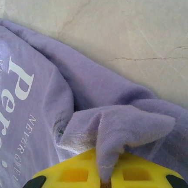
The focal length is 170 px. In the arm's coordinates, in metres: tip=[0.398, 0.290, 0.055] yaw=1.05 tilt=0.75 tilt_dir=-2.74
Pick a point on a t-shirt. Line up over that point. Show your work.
T-shirt: pixel (31, 96)
Going straight down, the gripper lands at: (137, 139)
Offset right in the image ≈ -0.114 m
Offset up in the image ≈ 0.029 m
Image right, in the arm's axes = (cos(yaw), sin(yaw)) = (cos(1.05), sin(1.05)) = (0.498, 0.867)
Image up, in the arm's axes = (-sin(yaw), cos(yaw)) = (-0.867, 0.498)
Move = offset right × image right + offset up × image up = -0.114 × (0.498, 0.867) + 0.029 × (-0.867, 0.498) = (-0.082, -0.084) m
Target = tip + move = (0.398, 0.290) + (-0.082, -0.084) = (0.316, 0.206) m
Distance to move = √((-0.082)² + (-0.084)²) = 0.117 m
Already lined up (within 0.02 m)? 0.117 ≥ 0.02, so no
